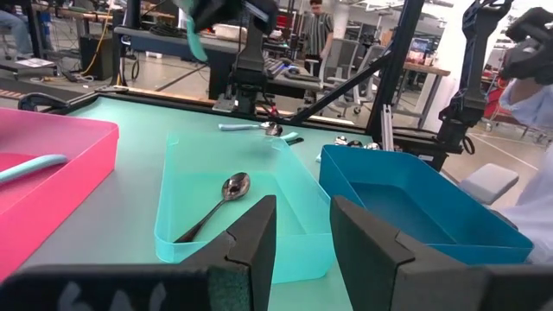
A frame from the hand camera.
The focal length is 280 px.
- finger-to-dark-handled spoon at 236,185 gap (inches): 12.1
